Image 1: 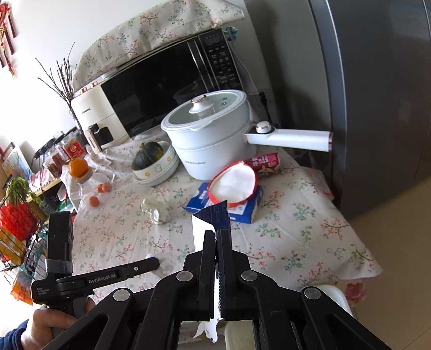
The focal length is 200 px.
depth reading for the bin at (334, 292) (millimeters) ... 259
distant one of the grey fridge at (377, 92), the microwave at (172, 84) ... microwave
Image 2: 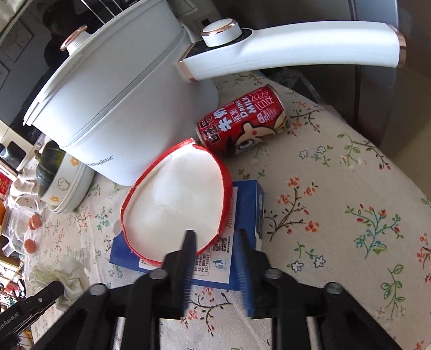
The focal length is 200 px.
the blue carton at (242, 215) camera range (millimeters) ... 146
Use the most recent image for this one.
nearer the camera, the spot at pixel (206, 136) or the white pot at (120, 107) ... white pot at (120, 107)
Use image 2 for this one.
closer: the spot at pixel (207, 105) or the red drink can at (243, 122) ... red drink can at (243, 122)
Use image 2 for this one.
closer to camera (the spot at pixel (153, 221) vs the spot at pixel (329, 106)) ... spot at pixel (153, 221)
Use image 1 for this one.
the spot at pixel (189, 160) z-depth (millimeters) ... 493
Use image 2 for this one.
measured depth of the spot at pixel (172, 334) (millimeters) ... 140
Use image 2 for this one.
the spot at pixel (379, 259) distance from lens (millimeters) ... 103
